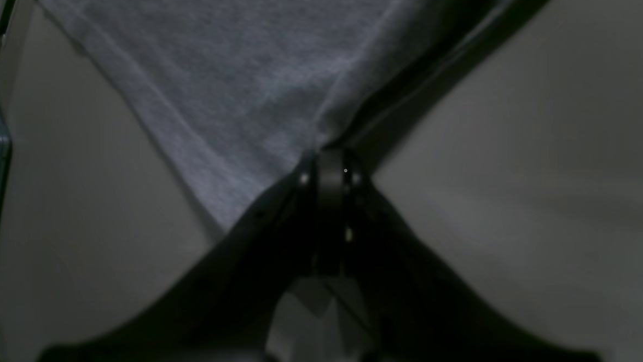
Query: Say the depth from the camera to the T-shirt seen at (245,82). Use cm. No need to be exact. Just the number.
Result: 15
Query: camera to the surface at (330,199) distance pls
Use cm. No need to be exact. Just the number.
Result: 9
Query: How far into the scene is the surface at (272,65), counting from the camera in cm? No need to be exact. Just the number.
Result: 15
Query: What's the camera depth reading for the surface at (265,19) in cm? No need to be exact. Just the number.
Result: 15
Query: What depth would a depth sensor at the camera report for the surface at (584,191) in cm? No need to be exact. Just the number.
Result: 10
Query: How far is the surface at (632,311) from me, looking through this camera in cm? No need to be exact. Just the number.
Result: 9
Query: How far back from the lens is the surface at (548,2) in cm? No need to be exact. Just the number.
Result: 10
